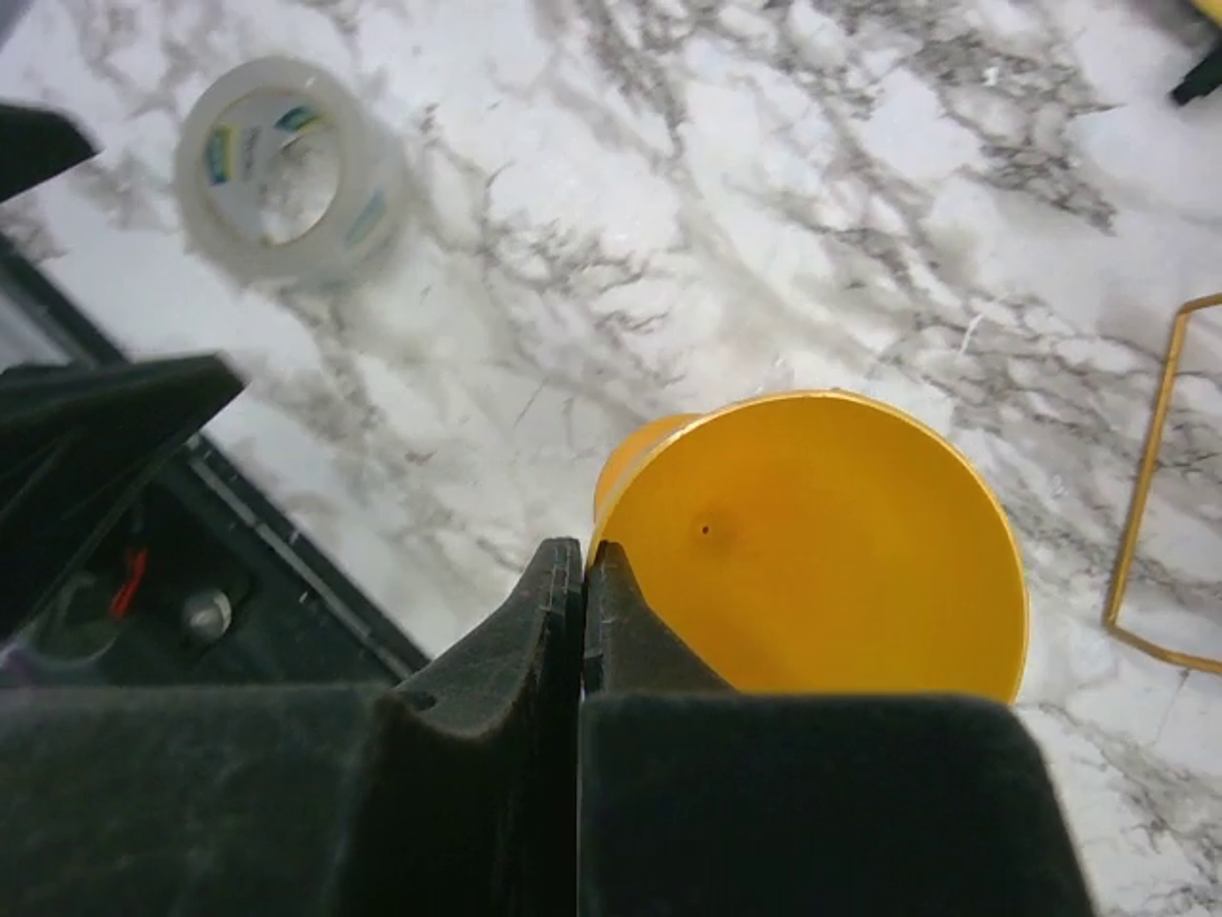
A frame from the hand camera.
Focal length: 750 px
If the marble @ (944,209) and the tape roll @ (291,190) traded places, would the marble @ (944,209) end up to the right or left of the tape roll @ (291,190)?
left

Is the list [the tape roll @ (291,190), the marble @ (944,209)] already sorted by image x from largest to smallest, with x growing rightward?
no

